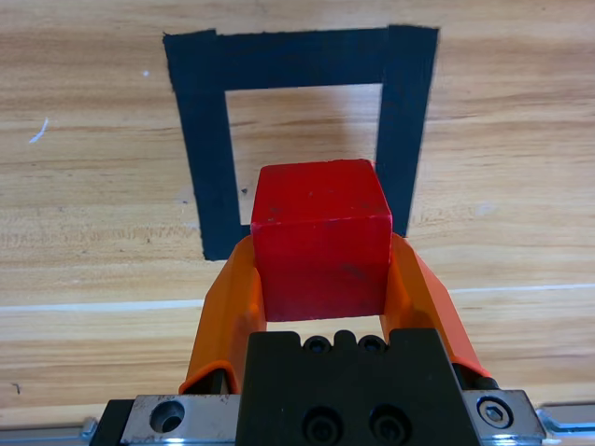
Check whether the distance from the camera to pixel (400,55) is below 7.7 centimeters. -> no
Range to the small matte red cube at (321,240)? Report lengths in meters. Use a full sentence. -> The distance between the lens and the small matte red cube at (321,240) is 0.112 meters.
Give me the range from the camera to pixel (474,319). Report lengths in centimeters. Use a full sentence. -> From the viewpoint of this photo, pixel (474,319) is 21.6 centimeters away.
